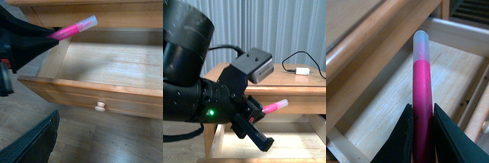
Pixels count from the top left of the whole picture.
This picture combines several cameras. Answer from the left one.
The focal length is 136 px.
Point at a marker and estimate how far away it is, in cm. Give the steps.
Pixel: (72, 28)
Endpoints: (52, 38), (96, 19)
Apparent span = √((96 − 52)² + (38 − 19)²) = 48 px
Real span ≈ 8.1 cm
Distance from the camera = focal length × real span ÷ apparent span = 136 × 8.1 ÷ 48 = 22.9 cm
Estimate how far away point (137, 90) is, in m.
0.243
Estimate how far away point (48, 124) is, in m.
0.083
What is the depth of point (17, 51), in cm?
18.0
